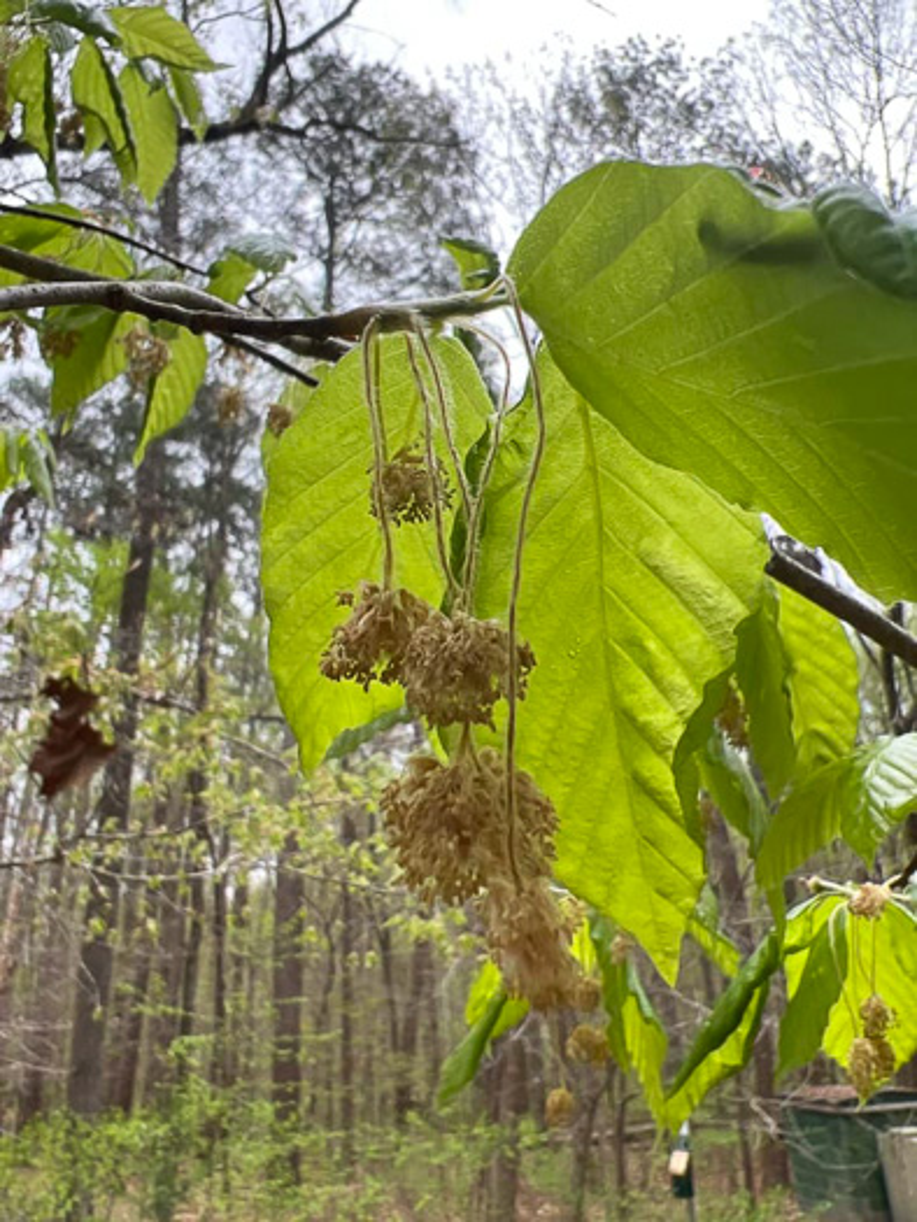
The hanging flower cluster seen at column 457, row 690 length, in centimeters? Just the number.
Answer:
6.7
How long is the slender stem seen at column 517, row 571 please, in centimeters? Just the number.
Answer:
5.6
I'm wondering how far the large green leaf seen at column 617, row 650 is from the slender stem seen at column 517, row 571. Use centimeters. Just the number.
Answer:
3.2
